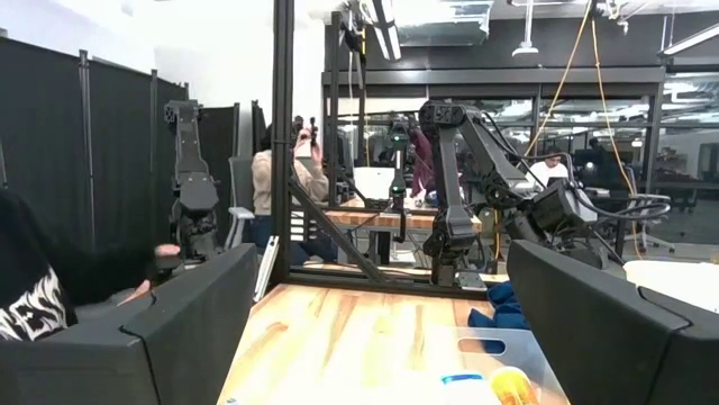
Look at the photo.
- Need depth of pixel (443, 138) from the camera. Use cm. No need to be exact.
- 75 cm.
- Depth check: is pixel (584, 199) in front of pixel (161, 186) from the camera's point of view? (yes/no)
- Yes.
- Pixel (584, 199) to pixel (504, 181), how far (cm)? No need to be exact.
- 12 cm.
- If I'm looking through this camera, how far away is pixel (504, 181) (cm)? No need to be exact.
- 60 cm.
